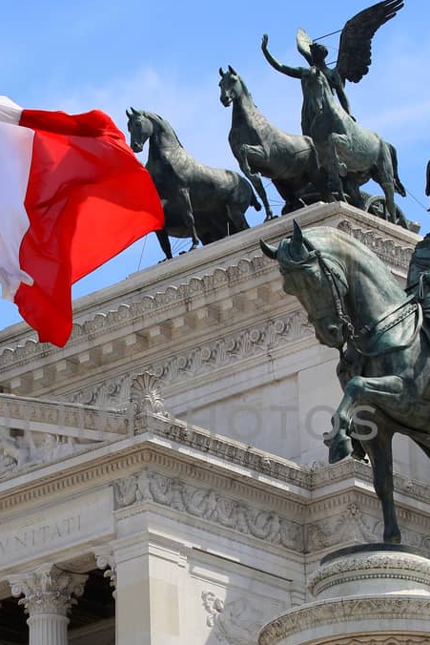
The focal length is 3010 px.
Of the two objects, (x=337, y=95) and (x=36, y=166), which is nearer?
(x=36, y=166)

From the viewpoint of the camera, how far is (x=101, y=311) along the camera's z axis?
213 ft

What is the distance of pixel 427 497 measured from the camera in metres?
59.1

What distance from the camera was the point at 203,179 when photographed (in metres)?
66.5

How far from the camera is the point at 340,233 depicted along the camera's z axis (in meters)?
39.2

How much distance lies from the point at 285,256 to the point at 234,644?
18.0 m

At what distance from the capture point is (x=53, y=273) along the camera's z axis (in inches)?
1323

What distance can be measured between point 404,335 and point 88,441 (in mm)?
17733

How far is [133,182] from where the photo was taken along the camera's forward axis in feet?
117

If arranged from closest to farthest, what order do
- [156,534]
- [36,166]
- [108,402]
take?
1. [36,166]
2. [156,534]
3. [108,402]

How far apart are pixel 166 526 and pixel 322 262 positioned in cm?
1697

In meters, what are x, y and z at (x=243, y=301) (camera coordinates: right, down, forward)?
(0.59, -0.44, 61.91)

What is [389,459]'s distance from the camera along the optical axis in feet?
125

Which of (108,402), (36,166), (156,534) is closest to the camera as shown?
(36,166)

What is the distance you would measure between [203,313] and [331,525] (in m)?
7.46

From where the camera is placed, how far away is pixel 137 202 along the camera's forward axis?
117 feet

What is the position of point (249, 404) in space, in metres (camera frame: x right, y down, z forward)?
(0.70, 1.67, 61.54)

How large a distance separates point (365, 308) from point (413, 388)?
4.12 ft

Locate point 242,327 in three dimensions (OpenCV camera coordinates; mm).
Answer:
(571, 109, 62240)

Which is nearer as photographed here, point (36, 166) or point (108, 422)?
point (36, 166)

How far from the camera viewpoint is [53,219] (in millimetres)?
33867

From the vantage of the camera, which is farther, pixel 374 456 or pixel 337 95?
pixel 337 95

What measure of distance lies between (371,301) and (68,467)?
57.1 feet
